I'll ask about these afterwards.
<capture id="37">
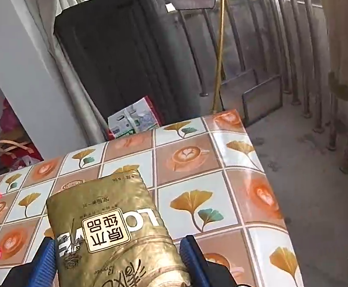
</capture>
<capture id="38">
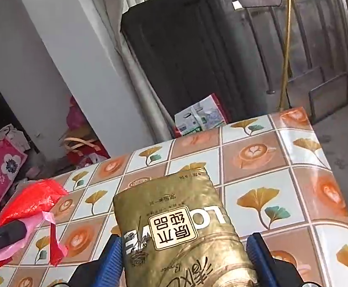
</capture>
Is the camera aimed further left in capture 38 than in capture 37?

yes

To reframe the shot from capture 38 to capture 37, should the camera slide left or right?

right

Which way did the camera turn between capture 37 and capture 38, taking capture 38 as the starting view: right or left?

right

